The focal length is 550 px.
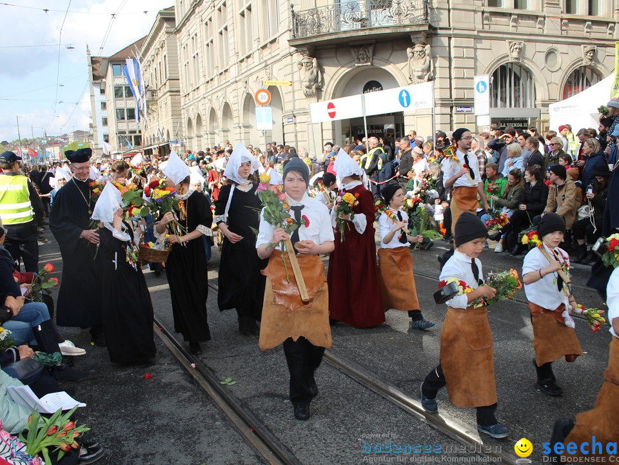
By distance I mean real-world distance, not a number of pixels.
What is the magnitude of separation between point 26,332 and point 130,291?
101 centimetres

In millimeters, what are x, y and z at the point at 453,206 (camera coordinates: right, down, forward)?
(2256, -399, 8607)

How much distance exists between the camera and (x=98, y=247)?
18.5 feet

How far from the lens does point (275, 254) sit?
4.39 meters

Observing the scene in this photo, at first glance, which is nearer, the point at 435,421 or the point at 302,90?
the point at 435,421

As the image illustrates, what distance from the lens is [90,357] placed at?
6.05 m

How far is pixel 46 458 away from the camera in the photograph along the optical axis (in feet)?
10.4

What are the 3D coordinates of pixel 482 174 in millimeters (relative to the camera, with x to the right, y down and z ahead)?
(3871, -1305, 12283)

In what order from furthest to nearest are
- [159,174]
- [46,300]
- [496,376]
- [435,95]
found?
1. [435,95]
2. [159,174]
3. [46,300]
4. [496,376]

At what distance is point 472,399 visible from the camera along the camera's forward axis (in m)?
3.85

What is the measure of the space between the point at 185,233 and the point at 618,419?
4680 mm

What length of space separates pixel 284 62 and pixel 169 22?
30670 mm

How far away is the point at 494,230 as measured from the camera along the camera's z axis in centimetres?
1062

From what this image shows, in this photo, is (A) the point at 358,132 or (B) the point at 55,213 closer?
(B) the point at 55,213

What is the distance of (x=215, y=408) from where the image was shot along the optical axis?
15.3 feet

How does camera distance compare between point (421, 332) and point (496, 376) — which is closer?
point (496, 376)

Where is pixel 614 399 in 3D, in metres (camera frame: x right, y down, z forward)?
(1.69, 0.92, 3.03)

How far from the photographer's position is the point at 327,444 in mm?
3936

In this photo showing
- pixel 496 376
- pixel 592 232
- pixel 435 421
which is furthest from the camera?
pixel 592 232

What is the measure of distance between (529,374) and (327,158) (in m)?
11.6

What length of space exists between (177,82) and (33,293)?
162 feet

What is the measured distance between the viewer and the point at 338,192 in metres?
6.60

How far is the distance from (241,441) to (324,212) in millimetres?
1865
